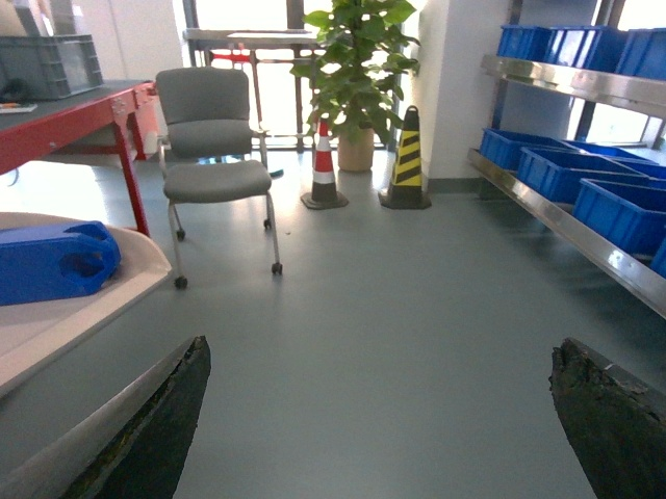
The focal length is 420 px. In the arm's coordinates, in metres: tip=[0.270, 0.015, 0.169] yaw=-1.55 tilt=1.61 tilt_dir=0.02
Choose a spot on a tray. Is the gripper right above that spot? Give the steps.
Tray: at (63, 317)
Spot straight below the gripper: below the image
Gap right in the image: about -0.197 m
Gap up in the image: about 0.145 m
Image right, in the arm's axes = (cos(yaw), sin(yaw)) = (cos(-1.55), sin(-1.55)) = (0.021, -1.000)
Image up, in the arm's axes = (-sin(yaw), cos(yaw)) = (1.000, 0.021)
Move = gap right * image right + gap up * image up = -0.197 * (0.021, -1.000) + 0.145 * (1.000, 0.021) = (0.141, 0.200) m
Target = tip + move = (0.270, 0.015) + (0.141, 0.200) = (0.411, 0.215) m
Length of the move = sqrt(0.141^2 + 0.200^2) = 0.245 m
Lined up (within 0.02 m)? 0.245 >= 0.02, so no
